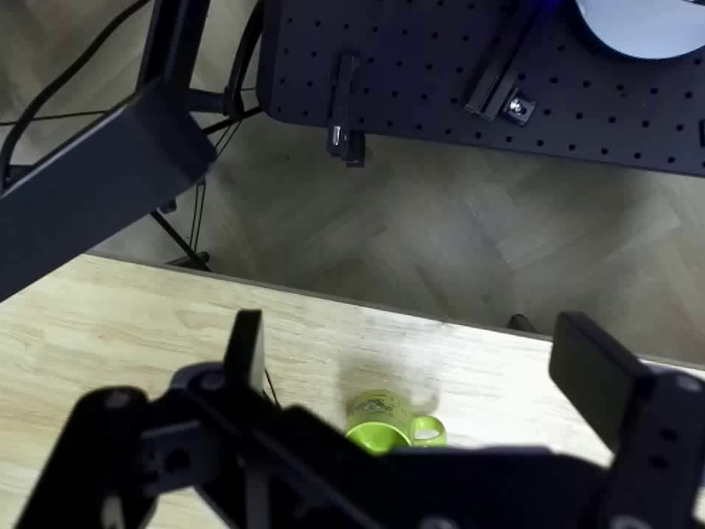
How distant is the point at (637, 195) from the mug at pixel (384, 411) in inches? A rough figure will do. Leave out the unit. 37
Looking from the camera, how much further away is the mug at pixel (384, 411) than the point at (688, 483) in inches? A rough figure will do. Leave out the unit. 21
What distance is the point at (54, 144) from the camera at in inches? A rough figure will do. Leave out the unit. 57
